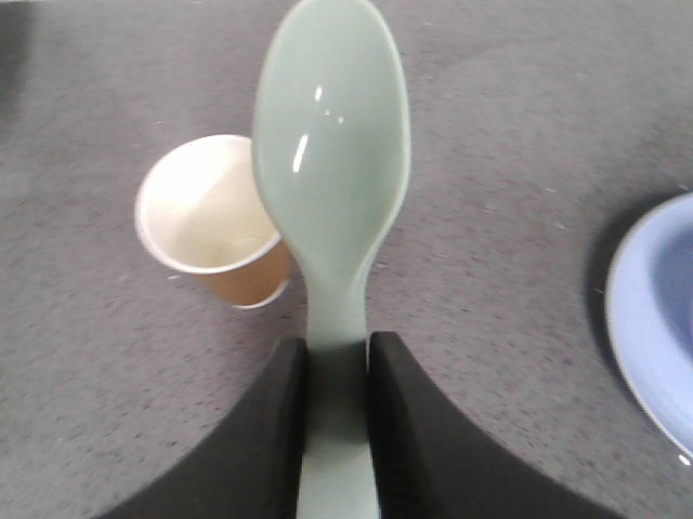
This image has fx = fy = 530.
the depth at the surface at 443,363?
Approximately 0.390m.
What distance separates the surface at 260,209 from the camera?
Approximately 0.376m.
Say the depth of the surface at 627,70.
Approximately 0.498m.
